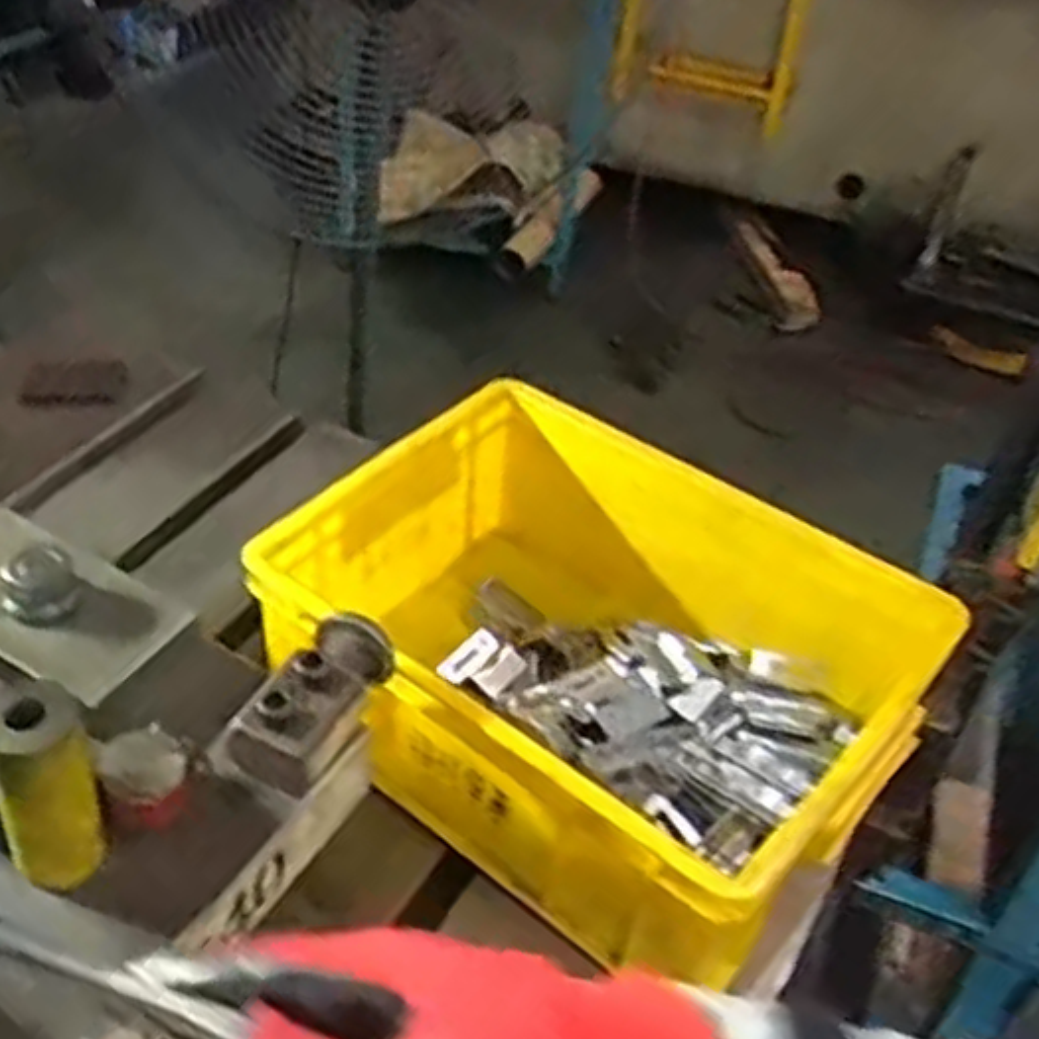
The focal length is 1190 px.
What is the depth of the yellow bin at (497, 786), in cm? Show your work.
Endpoints: (254, 535), (853, 833)
True span ≈ 40.6 cm
Span in the image = √((853 - 254)² + (833 - 535)²) = 669 px
Distance = focal length · true span / span in the image = 1190 · 40.6 / 669 = 72.2 cm
